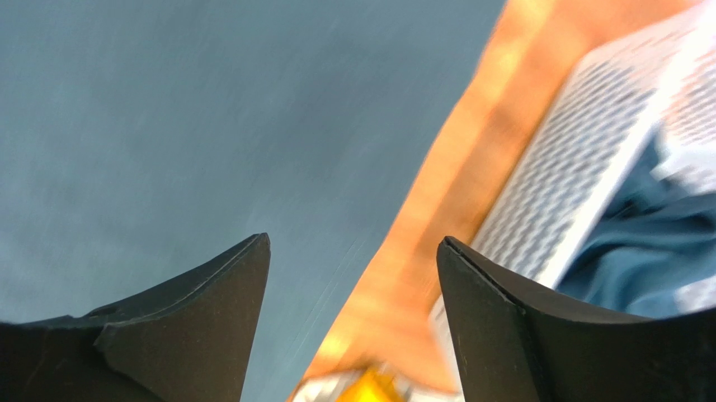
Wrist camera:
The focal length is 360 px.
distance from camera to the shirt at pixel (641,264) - 28.5 centimeters
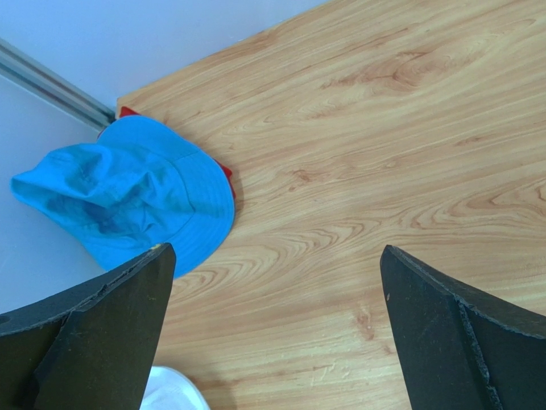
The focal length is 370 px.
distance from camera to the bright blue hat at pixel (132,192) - 41.6 centimeters
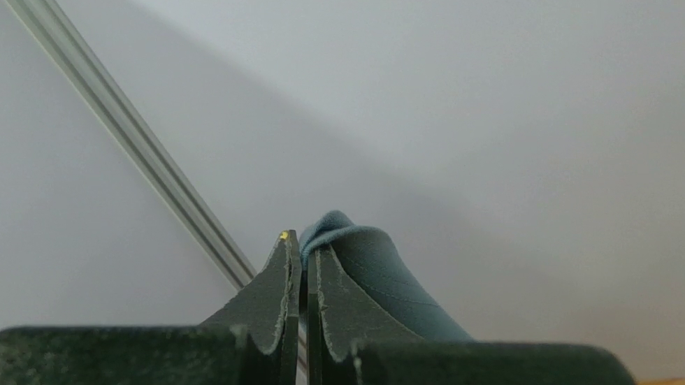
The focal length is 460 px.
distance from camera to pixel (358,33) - 44.9 centimeters
